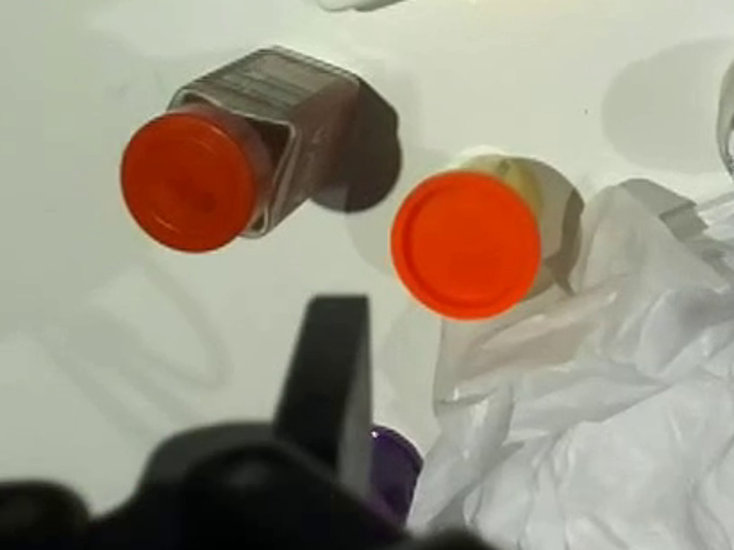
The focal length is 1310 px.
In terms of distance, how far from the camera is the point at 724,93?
0.45 m

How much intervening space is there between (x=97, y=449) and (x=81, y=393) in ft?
0.08

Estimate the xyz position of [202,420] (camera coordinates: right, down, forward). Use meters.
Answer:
(-0.068, 0.061, 0.568)

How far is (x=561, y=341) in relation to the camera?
0.43m

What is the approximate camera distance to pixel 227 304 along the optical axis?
1.756 ft

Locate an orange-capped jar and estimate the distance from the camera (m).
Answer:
(467,243), 0.442 m

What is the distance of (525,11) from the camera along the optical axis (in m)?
0.46

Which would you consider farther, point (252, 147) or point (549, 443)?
point (549, 443)

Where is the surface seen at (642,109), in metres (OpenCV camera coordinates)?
(0.099, -0.059, 0.459)

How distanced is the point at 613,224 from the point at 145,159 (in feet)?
0.52

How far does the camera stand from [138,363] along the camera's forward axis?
55.7 centimetres

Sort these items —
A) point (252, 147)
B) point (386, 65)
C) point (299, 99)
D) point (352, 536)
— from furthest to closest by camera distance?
point (386, 65), point (299, 99), point (252, 147), point (352, 536)

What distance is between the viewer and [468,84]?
47.5 cm

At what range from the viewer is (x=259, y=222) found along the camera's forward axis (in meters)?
0.41

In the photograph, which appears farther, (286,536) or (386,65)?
(386,65)

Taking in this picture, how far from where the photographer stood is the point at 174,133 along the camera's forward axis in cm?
39.5

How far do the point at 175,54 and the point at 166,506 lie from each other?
1.330 feet

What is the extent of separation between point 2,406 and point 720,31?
1.123 feet
